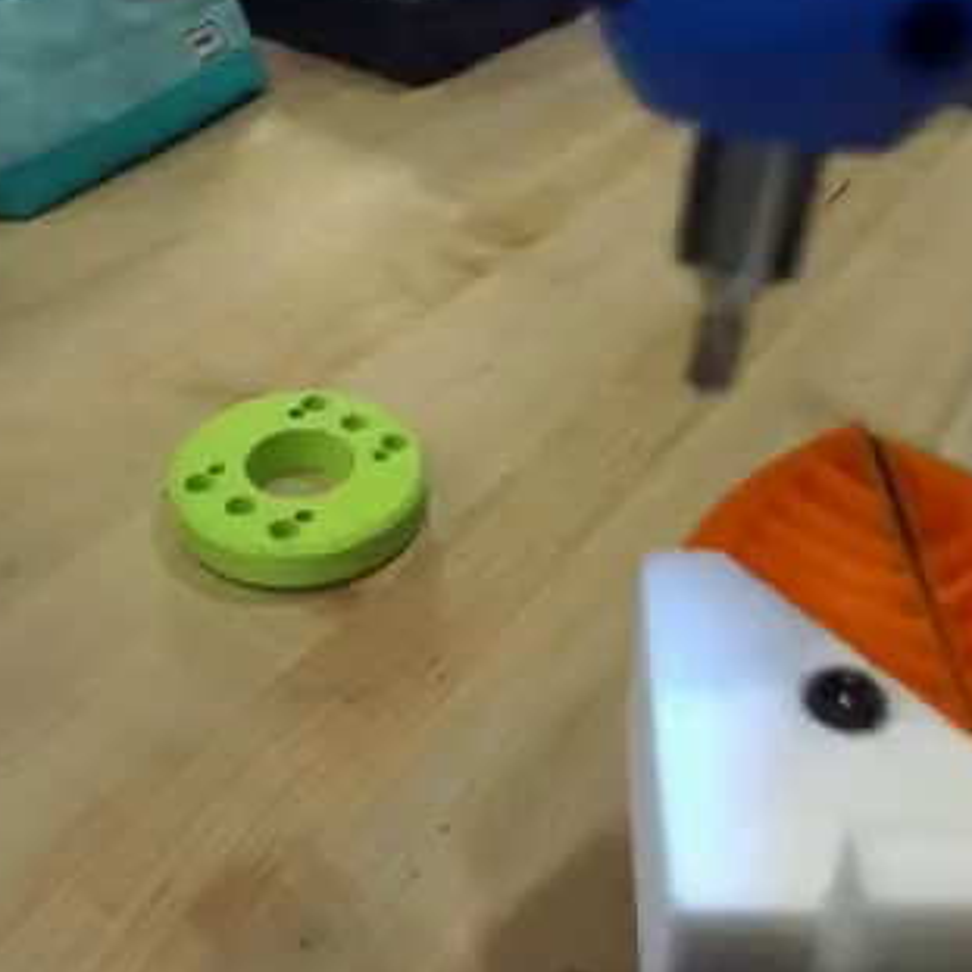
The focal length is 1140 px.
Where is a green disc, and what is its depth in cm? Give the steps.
Position in the image: (298, 473)
Opposite edges: (167, 489), (426, 489)
Size in pixels = 426 - 167 = 259 px
True size ≈ 8.7 cm
Distance from the camera = focal length · true size / size in pixels = 1140 · 8.7 / 259 = 38.3 cm
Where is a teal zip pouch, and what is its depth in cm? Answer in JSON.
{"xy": [76, 57], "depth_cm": 57.0}
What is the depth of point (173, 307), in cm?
50.8
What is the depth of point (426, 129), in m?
0.679
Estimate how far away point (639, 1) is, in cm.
8.2
